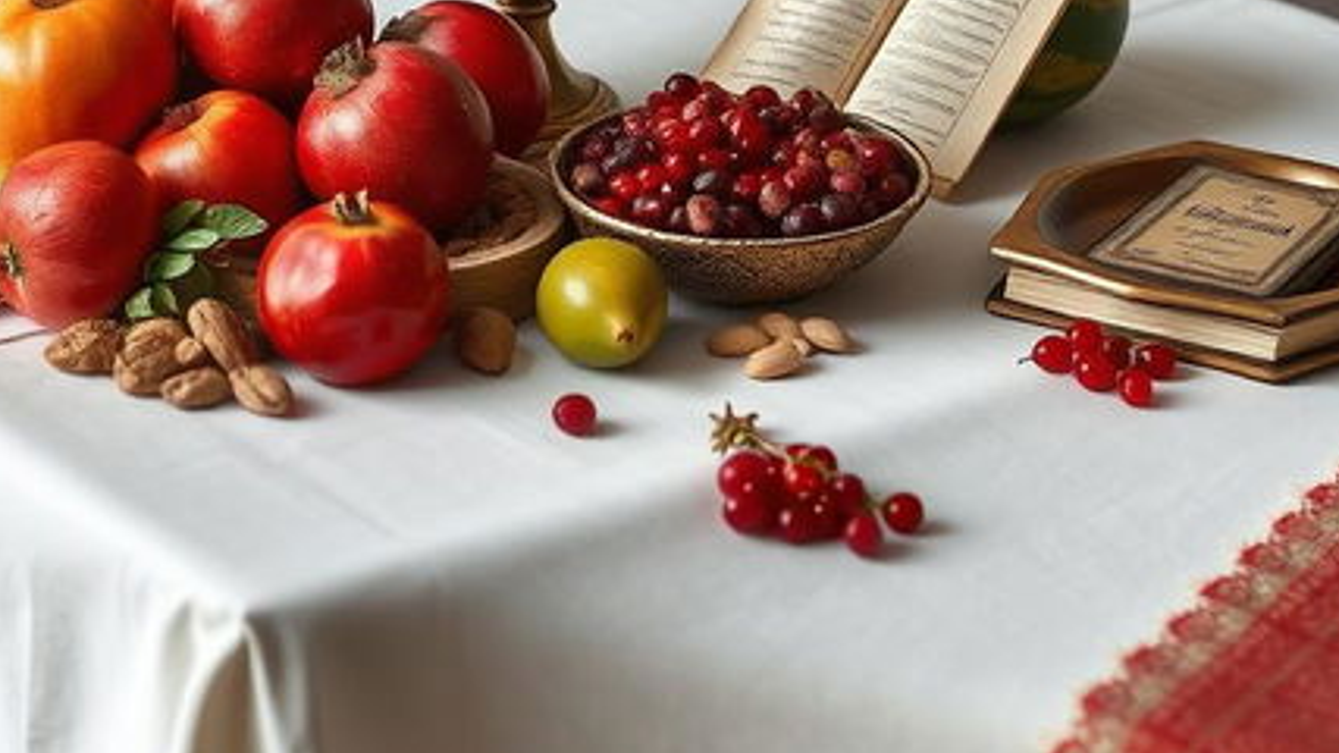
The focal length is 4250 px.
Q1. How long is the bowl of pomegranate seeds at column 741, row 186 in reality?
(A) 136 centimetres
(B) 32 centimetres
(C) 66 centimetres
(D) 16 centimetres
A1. (D)

